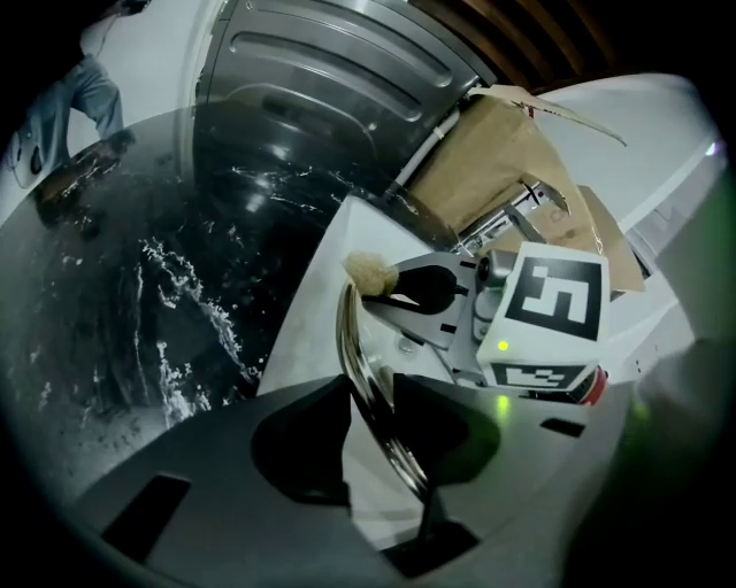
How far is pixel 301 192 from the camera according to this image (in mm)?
121

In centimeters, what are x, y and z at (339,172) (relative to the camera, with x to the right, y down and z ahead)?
(-3.4, -13.8, 17.5)

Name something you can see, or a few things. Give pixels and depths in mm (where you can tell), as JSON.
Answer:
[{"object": "dark worktop", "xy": [150, 310]}, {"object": "scrubber", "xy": [372, 273], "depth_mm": 152}]

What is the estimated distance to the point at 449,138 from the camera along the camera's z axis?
0.283m

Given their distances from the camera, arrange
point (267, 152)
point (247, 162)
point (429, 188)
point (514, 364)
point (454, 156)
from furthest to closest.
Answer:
point (429, 188), point (454, 156), point (267, 152), point (247, 162), point (514, 364)

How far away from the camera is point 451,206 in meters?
0.298

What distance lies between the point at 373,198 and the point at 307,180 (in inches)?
3.37

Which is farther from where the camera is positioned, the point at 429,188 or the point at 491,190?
the point at 429,188

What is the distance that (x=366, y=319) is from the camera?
10.86 inches

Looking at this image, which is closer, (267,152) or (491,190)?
(267,152)

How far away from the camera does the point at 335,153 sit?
7.99 inches

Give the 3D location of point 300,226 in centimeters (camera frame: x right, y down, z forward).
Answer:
(-4.4, -4.2, 10.4)

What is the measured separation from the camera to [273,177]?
0.367 feet

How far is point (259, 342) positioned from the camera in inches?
2.45

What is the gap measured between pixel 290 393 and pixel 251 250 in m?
0.072

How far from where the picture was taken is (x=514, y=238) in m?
0.285

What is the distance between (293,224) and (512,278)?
141 millimetres

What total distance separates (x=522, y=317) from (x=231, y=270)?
0.481 feet
